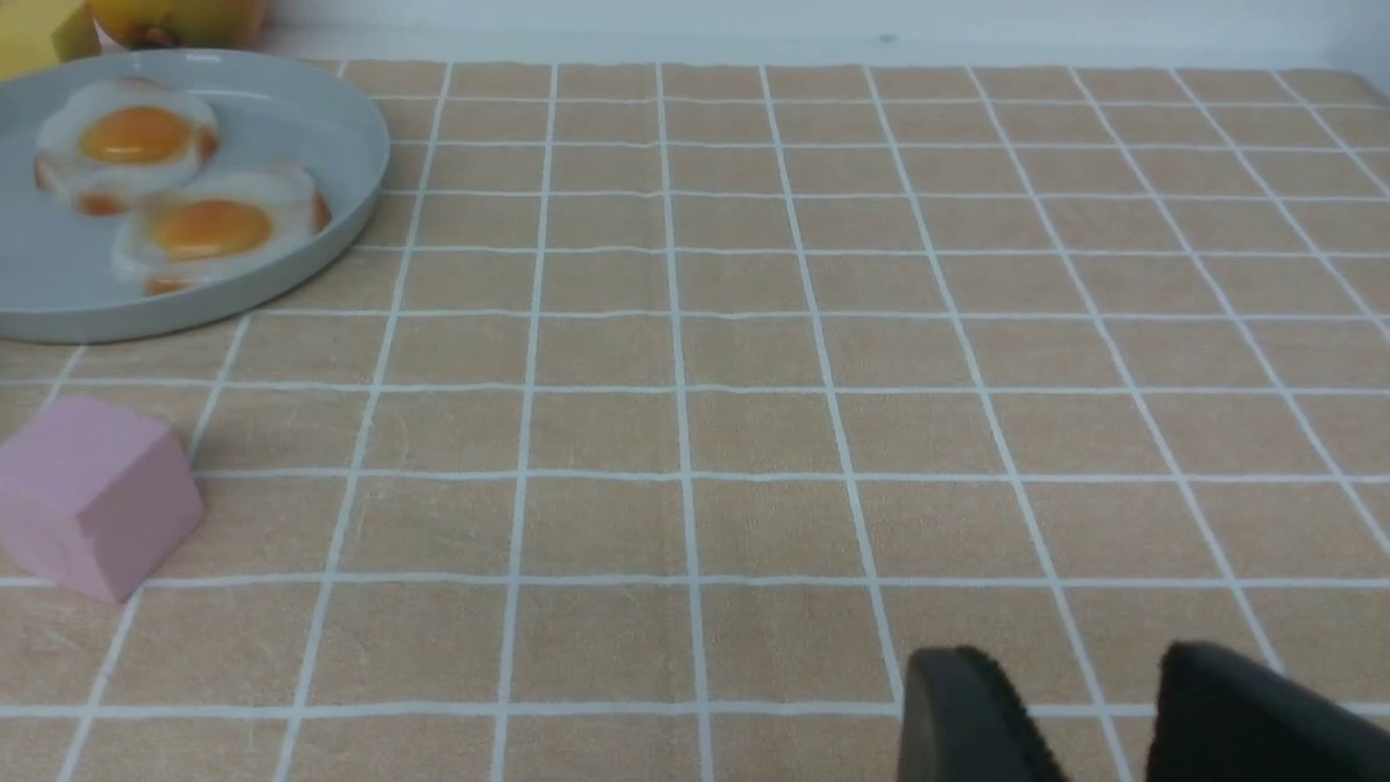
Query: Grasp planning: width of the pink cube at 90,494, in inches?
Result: Something like 2.1 inches.
